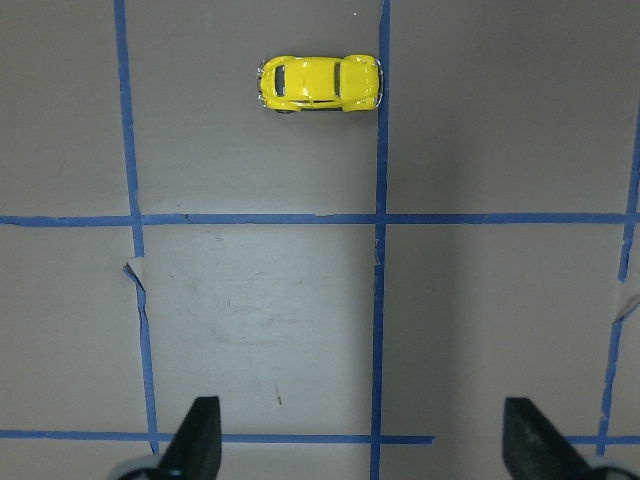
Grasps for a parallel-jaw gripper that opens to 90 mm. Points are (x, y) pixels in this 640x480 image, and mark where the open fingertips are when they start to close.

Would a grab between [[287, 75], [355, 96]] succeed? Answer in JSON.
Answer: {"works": false, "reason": "too_narrow"}

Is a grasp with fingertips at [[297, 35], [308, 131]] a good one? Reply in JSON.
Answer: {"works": true}

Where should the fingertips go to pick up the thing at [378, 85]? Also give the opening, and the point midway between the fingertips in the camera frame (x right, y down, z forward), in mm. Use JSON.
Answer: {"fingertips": [[321, 48], [321, 122]], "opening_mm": 65, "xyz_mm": [-2, -141, 425]}

